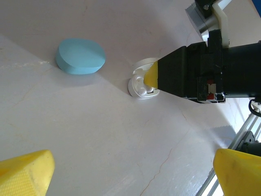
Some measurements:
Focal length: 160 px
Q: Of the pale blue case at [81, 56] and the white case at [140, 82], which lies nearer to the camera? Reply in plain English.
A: Between the white case at [140, 82] and the pale blue case at [81, 56], the nearer to the camera turns out to be the pale blue case.
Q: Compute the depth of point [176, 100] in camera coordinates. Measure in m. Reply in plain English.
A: Point [176, 100] is at a depth of 0.315 m.
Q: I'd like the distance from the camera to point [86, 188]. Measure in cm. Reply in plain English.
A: From the lens, point [86, 188] is about 16.8 cm away.
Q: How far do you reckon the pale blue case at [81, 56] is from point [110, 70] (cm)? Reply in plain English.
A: distance from the pale blue case at [81, 56] to point [110, 70] is roughly 6.0 cm
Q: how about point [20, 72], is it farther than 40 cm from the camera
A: no
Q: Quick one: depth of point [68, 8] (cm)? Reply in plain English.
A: In camera coordinates, point [68, 8] has a depth of 23.2 cm.
